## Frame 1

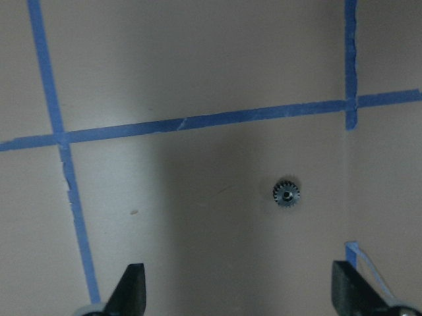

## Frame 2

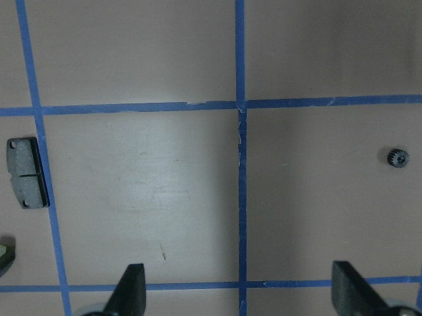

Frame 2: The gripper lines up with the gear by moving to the right.
